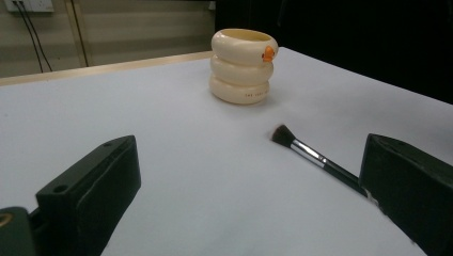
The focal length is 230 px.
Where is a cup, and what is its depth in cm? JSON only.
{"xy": [244, 66], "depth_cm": 33.2}
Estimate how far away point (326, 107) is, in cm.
39.5
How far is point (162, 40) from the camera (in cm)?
161.7
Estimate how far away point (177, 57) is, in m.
0.586
